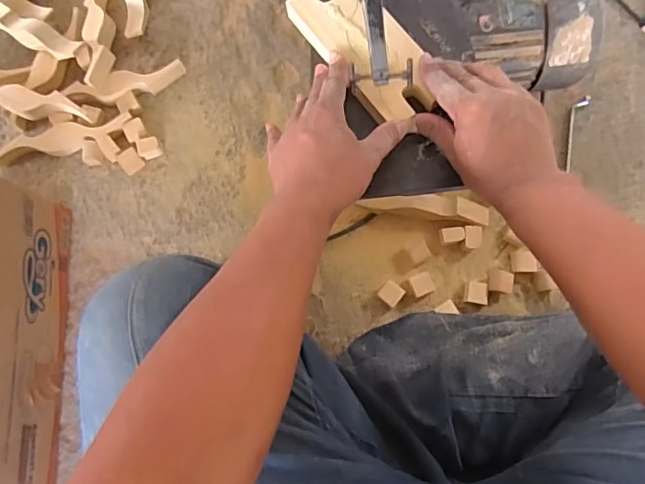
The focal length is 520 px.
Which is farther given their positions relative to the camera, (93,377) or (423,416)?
(423,416)

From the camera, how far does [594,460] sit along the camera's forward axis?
0.433 metres

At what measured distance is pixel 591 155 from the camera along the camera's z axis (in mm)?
690

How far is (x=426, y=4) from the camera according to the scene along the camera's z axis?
535 millimetres

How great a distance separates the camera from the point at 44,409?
23.15 inches

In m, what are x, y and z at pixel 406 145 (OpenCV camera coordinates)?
(0.082, -0.095, 0.504)

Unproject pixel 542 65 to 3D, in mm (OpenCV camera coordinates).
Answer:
(250, -201, 582)

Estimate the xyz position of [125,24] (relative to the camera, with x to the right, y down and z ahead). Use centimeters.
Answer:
(-27.2, -30.2, 70.5)

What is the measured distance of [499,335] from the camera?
579mm

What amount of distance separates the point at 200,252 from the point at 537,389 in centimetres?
41.7

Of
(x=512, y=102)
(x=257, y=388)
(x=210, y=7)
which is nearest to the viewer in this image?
(x=257, y=388)

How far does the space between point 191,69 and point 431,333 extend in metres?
0.473

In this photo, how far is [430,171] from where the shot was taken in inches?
20.07

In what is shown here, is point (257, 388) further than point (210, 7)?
No

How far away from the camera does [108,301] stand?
1.281 feet

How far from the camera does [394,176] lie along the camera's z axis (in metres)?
0.501

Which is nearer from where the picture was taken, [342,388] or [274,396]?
[274,396]

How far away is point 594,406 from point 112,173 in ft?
2.015

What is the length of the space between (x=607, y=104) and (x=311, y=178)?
521mm

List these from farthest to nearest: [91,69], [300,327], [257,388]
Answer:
[91,69], [300,327], [257,388]

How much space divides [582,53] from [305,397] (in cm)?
47.9

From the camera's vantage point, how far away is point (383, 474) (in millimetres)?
395

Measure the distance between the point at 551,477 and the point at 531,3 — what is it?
471 millimetres
